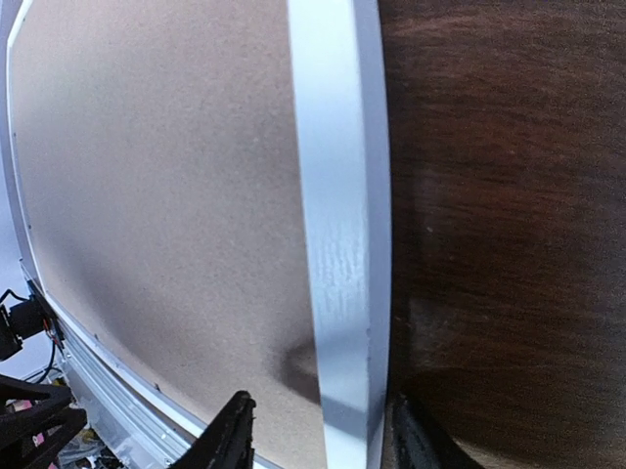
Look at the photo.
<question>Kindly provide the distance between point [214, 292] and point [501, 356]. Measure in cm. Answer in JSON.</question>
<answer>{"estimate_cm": 9.4}</answer>
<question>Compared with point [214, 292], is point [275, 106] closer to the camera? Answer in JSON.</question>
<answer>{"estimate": true}</answer>
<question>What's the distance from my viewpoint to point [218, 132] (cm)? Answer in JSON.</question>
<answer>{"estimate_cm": 9.3}</answer>
